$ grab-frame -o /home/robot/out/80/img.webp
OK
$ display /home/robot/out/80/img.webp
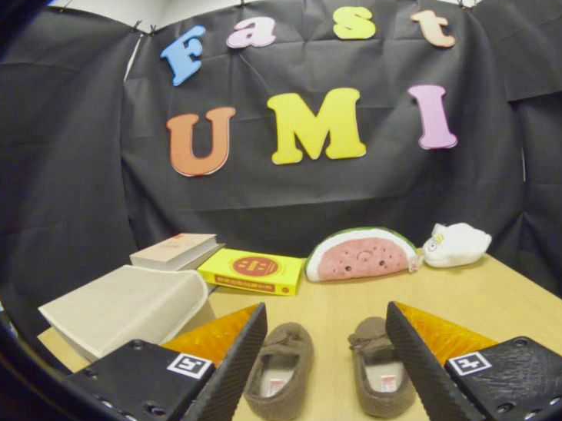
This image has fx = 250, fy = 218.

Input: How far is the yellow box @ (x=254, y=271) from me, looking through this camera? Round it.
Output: 0.62 m or so.
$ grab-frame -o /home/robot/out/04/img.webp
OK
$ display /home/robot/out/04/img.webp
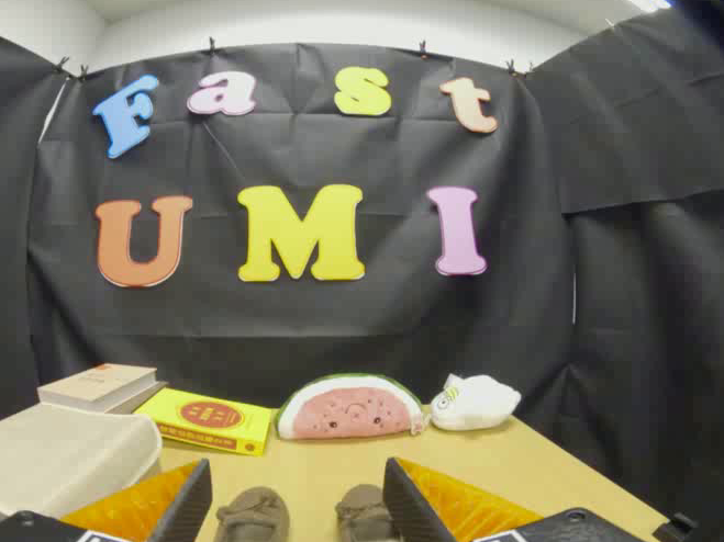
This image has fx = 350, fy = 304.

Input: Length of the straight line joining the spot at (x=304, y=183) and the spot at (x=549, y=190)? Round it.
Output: Close to 0.87 m.
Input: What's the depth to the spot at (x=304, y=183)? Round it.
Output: That's 1.02 m.
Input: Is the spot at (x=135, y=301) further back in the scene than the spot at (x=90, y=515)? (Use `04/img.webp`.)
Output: Yes
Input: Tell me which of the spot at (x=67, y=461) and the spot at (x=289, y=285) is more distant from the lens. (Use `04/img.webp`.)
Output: It's the spot at (x=289, y=285).
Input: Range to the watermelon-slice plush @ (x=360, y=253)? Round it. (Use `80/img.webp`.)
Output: Looks like 0.59 m.
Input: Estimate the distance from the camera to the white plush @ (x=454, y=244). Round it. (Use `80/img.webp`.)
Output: Depth: 0.53 m.
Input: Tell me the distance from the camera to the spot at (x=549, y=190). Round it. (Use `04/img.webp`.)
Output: I'd say 1.14 m.
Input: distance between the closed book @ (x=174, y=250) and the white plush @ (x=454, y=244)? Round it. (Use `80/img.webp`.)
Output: Looks like 0.77 m.
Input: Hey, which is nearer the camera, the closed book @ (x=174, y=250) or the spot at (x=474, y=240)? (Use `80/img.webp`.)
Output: That's the spot at (x=474, y=240).
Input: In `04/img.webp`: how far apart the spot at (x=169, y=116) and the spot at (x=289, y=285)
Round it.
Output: My estimate is 0.82 m.
